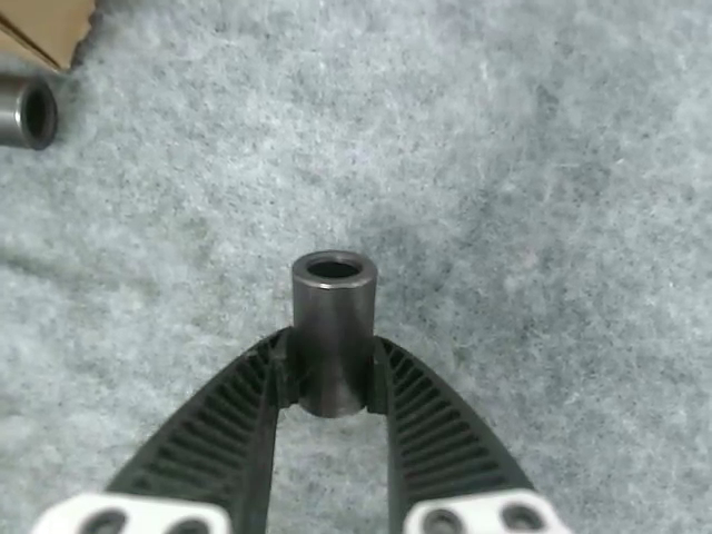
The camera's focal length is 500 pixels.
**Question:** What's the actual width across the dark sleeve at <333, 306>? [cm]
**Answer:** Maybe 1.7 cm.

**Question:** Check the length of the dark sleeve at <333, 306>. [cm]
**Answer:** Estimated 4.1 cm.

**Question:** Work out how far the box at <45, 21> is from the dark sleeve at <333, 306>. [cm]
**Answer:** 9.6 cm or so.

